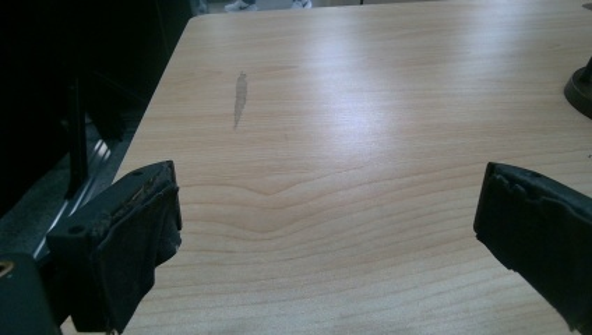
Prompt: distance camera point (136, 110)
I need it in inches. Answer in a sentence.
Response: Point (136, 110) is at a depth of 50.1 inches.

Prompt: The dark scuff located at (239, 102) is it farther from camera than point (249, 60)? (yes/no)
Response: No

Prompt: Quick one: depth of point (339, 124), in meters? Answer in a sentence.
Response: Along the camera's viewing axis, point (339, 124) is 0.217 meters out.

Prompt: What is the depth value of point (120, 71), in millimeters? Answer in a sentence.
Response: The distance from the camera to point (120, 71) is 1180 millimeters.

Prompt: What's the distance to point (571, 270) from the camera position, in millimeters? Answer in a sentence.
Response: The z-distance from the camera to point (571, 270) is 63 millimeters.

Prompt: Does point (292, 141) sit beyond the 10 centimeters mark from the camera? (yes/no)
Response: Yes

